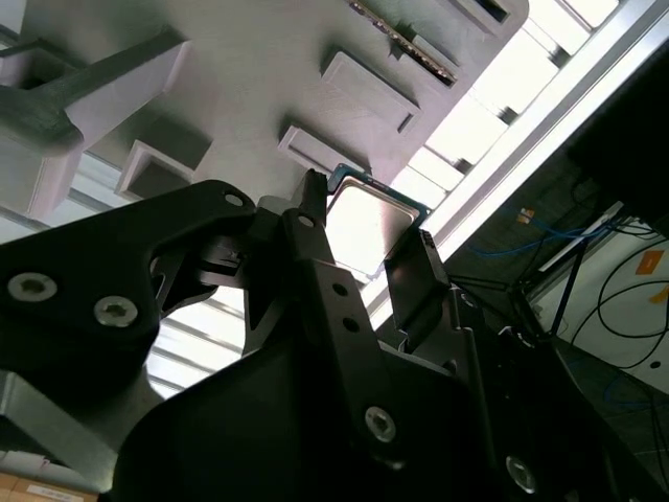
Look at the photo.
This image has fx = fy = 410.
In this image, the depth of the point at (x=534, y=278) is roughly 133 centimetres.
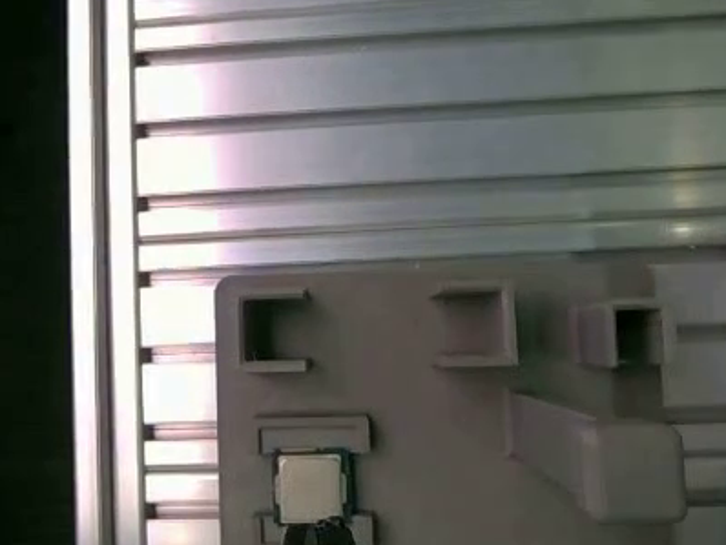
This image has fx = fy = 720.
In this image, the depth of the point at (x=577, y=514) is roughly 36 centimetres.
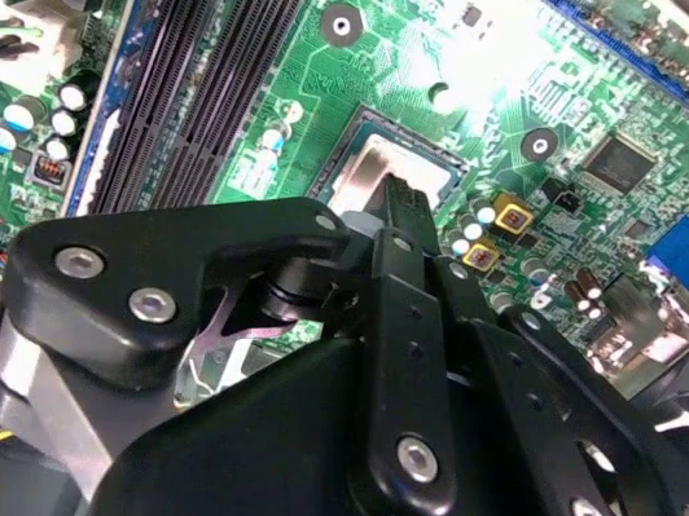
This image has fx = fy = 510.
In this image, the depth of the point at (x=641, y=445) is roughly 10 centimetres.
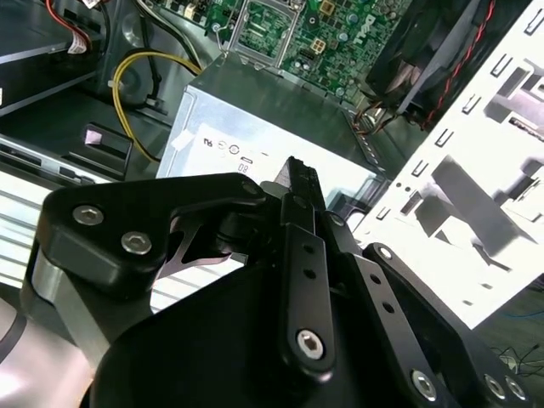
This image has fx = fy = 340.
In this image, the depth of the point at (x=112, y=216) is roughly 8 centimetres.
